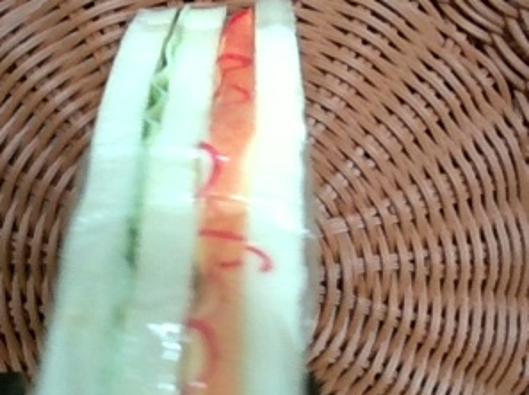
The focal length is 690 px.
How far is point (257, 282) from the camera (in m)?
0.14
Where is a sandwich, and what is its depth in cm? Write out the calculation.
Position in the image: (187, 280)
Edge pixels: (56, 294), (312, 307)
Size in the image = sqrt((312 - 56)**2 + (307 - 294)**2) = 256 px
Real size ~ 5.4 cm
Depth = focal length * real size / size in the image = 690 * 5.4 / 256 = 14.6 cm
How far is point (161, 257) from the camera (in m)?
0.14
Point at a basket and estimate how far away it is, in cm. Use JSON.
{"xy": [490, 102], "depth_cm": 22.0}
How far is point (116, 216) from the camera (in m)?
0.15
